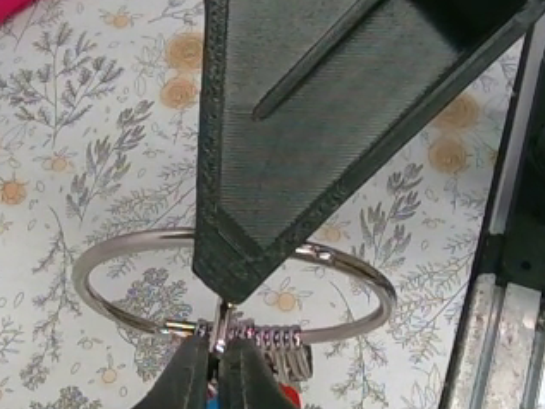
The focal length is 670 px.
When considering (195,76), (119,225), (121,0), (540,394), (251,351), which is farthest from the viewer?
(121,0)

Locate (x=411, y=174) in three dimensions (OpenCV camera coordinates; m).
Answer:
(0.097, -0.020, 0.481)

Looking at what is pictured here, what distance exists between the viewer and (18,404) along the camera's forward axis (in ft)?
1.297

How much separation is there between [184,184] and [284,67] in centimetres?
34.9

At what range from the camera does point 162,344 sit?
41.6cm

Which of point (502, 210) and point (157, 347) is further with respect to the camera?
point (502, 210)

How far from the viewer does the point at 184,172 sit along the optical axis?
47.9 cm

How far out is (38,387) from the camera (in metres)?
0.401

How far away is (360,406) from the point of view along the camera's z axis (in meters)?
0.401

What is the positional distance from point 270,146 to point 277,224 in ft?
0.049

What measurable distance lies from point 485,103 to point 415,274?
15.1cm

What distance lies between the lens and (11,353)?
0.411 metres

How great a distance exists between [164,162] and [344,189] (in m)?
0.365

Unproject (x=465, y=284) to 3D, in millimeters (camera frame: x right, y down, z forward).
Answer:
(125, 53, 442)

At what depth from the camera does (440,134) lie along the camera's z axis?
49.8cm

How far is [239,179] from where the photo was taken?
0.129 m

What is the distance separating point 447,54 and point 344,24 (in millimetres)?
22

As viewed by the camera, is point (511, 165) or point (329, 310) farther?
point (511, 165)

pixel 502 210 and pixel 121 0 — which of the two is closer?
pixel 502 210

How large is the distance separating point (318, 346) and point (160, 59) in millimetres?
258

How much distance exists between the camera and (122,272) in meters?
0.440

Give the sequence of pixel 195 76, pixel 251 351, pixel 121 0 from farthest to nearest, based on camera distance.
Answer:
pixel 121 0, pixel 195 76, pixel 251 351

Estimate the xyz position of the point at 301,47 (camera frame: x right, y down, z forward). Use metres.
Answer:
(0.005, -0.030, 0.132)
